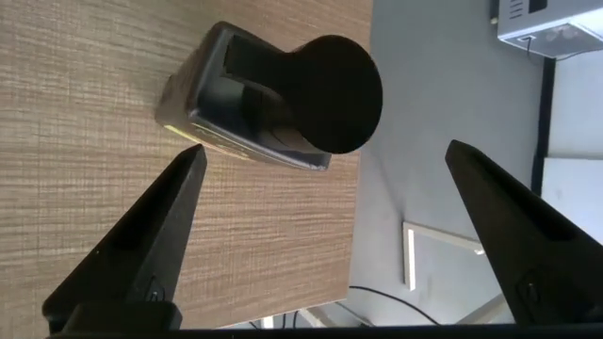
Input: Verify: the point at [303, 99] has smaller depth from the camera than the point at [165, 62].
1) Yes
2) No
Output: 1)
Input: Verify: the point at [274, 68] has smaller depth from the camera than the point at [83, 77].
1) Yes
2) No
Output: 1)
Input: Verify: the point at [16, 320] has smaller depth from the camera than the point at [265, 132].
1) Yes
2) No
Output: 2)
